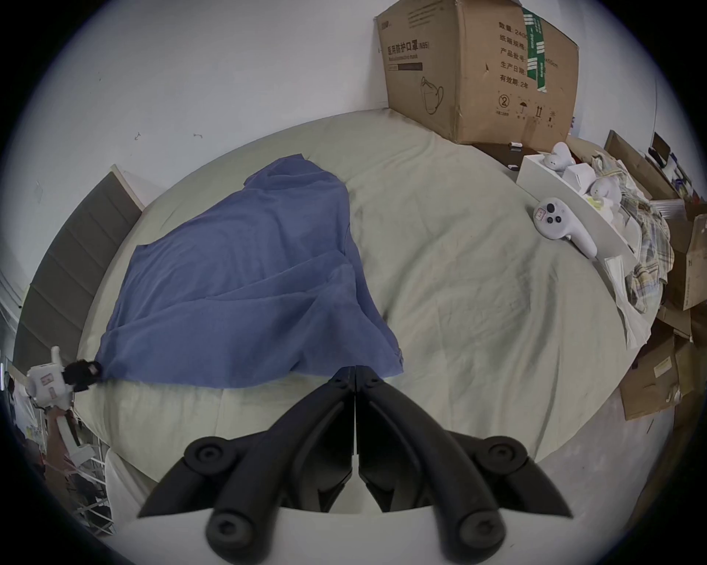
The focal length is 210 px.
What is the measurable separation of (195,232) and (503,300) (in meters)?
0.51

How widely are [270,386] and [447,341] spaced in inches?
6.87

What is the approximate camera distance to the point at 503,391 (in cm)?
13.8

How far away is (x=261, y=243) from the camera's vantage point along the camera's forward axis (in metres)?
0.29

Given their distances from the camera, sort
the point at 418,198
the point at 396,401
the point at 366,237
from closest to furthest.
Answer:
the point at 396,401
the point at 366,237
the point at 418,198

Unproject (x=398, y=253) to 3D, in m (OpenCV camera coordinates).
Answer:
(0.053, -0.034, 0.241)

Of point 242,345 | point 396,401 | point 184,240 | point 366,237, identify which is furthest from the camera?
point 184,240

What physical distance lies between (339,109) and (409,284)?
38.27 inches

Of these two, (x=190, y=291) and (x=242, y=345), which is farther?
(x=190, y=291)

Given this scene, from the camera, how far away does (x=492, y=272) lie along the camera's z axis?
207 millimetres

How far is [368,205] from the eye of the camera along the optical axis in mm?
300

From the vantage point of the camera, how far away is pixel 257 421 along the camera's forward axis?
159 mm

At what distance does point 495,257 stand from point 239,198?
1.461ft

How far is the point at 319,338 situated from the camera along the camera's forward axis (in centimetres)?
19.5

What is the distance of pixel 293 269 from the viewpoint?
25.4 cm

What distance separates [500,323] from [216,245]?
16.51 inches

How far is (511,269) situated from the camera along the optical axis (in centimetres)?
20.4

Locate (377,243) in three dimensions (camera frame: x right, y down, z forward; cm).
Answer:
(3.0, -4.8, 25.4)

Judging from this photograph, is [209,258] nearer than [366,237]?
No

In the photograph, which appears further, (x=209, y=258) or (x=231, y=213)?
(x=231, y=213)

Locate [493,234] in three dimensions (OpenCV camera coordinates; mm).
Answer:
(189, -65, 237)

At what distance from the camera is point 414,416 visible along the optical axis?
63 mm

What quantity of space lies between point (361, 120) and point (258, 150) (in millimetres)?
396
